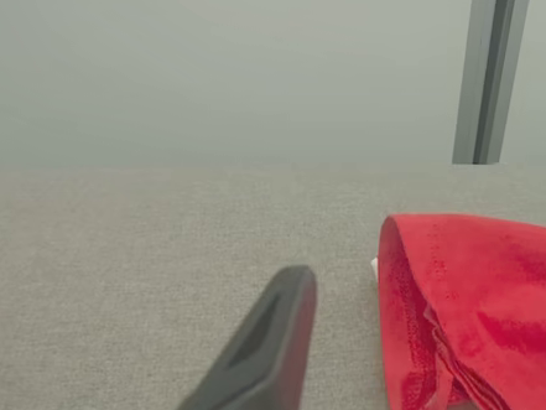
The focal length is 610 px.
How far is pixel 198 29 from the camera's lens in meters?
0.712

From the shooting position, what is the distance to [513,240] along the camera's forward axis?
0.252 metres

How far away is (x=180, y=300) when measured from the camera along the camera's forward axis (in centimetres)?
31.2

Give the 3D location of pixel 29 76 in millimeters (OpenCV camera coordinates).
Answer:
(-250, -134, 741)

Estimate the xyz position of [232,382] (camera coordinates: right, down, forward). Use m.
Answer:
(-0.005, 0.023, 0.080)

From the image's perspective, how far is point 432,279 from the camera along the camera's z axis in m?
0.244

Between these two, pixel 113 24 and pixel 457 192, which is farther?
pixel 113 24

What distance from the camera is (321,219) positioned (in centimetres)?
38.2

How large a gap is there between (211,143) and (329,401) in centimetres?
55.5

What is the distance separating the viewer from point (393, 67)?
72.5cm

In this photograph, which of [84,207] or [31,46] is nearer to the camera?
[84,207]

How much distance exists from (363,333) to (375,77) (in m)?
0.503

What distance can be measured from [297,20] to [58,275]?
0.455 meters

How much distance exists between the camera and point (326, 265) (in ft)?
1.093

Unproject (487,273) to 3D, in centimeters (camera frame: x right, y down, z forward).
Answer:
(9.0, 2.9, 24.8)

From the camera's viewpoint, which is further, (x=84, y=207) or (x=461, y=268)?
(x=84, y=207)

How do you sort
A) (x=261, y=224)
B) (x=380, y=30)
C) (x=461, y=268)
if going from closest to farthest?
(x=461, y=268), (x=261, y=224), (x=380, y=30)

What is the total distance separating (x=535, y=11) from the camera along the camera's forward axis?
693 mm

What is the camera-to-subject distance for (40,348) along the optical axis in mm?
288

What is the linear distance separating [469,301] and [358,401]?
0.061 meters

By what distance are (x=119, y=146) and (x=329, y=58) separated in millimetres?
262

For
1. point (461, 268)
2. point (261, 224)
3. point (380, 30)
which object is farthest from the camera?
point (380, 30)

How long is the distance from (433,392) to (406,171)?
0.260 m
